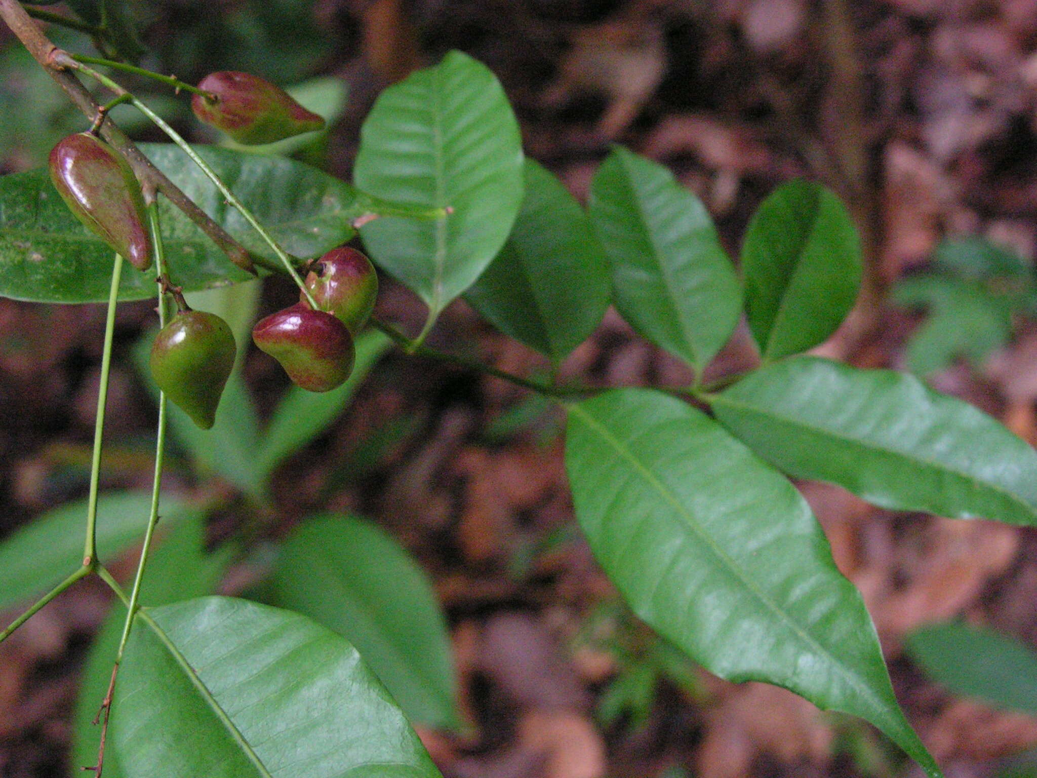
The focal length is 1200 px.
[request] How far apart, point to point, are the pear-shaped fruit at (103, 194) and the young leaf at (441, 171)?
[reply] Between the pear-shaped fruit at (103, 194) and the young leaf at (441, 171), the distance is 6.2 cm.
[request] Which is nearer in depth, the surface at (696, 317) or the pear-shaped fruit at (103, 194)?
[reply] From the camera's viewpoint, the closer of the surface at (696, 317) and the pear-shaped fruit at (103, 194) is the pear-shaped fruit at (103, 194).
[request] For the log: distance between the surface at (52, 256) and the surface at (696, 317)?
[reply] The segment joining the surface at (52, 256) and the surface at (696, 317) has a length of 9.7 cm.
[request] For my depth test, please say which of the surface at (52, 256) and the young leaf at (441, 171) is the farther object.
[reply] Between the surface at (52, 256) and the young leaf at (441, 171), the greater distance from the camera belongs to the young leaf at (441, 171).
